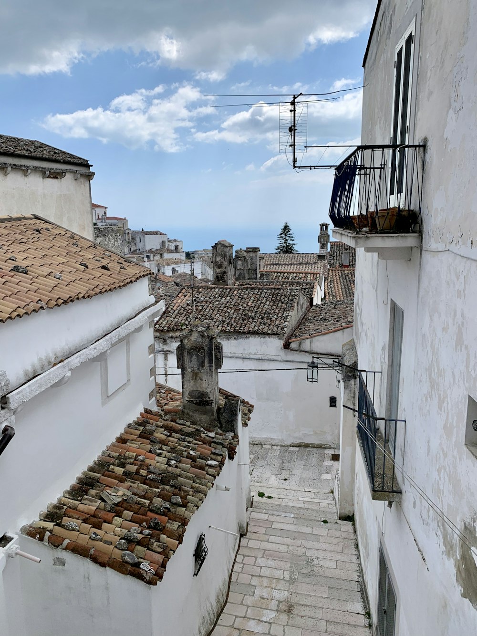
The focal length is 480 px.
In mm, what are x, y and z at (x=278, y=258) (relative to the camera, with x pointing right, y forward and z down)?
(3666, 43312, -5379)

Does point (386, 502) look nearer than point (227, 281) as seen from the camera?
Yes

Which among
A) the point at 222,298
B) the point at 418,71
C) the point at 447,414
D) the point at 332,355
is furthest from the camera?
the point at 222,298

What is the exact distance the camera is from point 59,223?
14.6 metres

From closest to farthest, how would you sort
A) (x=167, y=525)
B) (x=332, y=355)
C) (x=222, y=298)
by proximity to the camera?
(x=167, y=525) → (x=332, y=355) → (x=222, y=298)

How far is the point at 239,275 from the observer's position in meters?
31.2

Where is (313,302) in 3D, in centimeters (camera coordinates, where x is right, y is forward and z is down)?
(421, 2688, -86)

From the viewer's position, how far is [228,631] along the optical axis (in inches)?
336

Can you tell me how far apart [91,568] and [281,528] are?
705 cm

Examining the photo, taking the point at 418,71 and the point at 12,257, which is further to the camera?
the point at 12,257

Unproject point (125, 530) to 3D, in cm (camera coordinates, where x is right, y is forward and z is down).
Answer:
(-149, 629, 281)

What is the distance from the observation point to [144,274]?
31.3 feet

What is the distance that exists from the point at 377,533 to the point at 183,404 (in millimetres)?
4395

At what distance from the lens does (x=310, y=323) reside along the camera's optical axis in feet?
64.0

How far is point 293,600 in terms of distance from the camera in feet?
30.6

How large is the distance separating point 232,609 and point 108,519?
4321 mm

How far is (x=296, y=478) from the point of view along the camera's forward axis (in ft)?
50.9

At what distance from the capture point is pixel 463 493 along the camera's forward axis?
3.83 meters

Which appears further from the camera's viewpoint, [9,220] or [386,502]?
[9,220]

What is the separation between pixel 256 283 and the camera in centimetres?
2866

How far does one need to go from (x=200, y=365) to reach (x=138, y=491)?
120 inches

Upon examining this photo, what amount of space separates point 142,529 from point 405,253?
16.0ft

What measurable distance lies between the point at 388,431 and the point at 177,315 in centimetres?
1333
